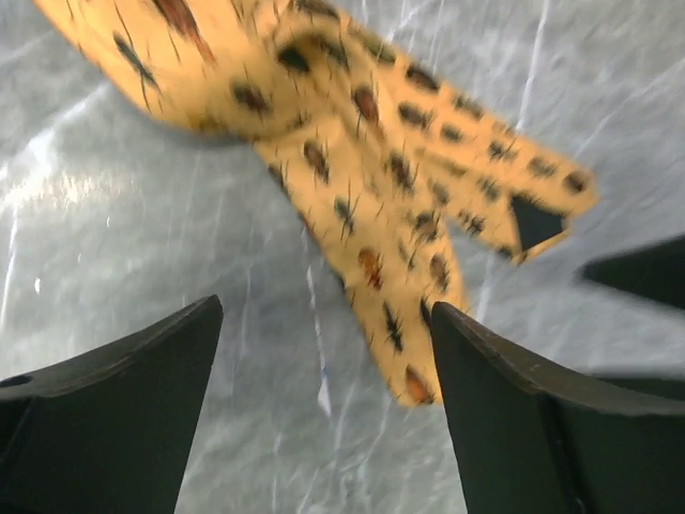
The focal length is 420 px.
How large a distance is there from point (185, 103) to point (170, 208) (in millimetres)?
50

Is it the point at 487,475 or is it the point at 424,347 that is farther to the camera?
the point at 424,347

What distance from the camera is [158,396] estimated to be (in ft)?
0.330

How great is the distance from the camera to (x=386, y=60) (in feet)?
0.770

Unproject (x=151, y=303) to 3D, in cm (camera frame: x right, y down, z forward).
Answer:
(-9.1, 2.1, 20.1)

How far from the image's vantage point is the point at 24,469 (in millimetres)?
61

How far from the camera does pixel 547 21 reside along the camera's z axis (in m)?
0.288

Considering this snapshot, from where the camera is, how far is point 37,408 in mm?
61

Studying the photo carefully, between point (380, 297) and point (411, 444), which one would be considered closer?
point (380, 297)

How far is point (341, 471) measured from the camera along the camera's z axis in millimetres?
247

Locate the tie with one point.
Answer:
[364,182]

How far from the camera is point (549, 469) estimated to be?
0.065 m

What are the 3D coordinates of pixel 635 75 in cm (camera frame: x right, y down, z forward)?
(23.2, -14.5, 32.7)

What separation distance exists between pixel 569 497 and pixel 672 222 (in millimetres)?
392

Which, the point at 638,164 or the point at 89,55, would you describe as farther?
the point at 638,164

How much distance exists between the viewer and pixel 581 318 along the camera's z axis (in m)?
0.320

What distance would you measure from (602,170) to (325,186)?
0.765 feet

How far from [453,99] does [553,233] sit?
0.394ft
